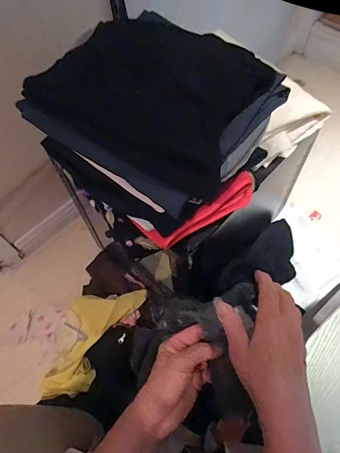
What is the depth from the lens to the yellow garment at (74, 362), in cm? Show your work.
Edge pixels: (146, 290), (41, 399)
Real size across the line of sight ≈ 38.3 cm
Size in pixels = sqrt((146 - 41)^2 + (399 - 290)^2) = 151 px
Focal length ≈ 330 px
Distance = focal length * real size / size in pixels = 330 * 38.3 / 151 = 83.7 cm
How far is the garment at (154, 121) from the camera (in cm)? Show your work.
Edge pixels: (71, 49), (240, 167)
Real size across the line of sight ≈ 30.2 cm
Size in pixels = sqrt((240 - 71)^2 + (167 - 49)^2) = 206 px
Distance = focal length * real size / size in pixels = 330 * 30.2 / 206 = 48.4 cm
